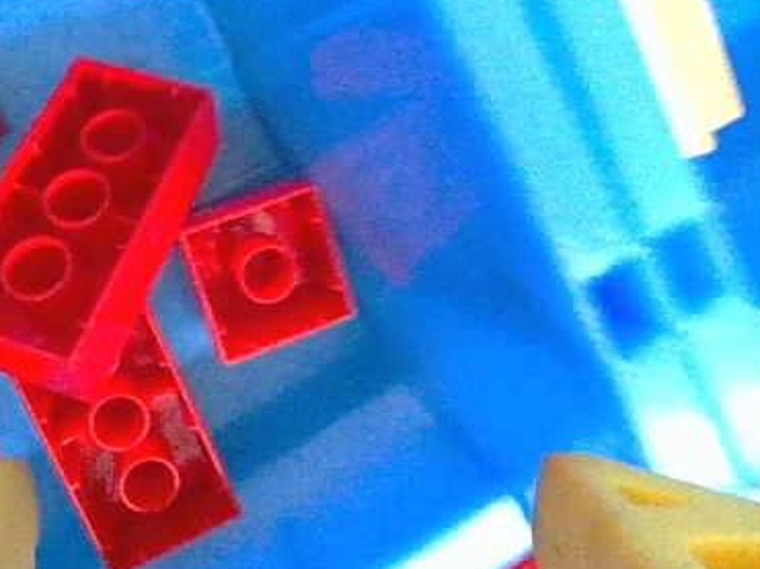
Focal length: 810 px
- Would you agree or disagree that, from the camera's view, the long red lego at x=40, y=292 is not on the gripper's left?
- disagree
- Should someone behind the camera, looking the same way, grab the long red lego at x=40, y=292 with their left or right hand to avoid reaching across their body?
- left
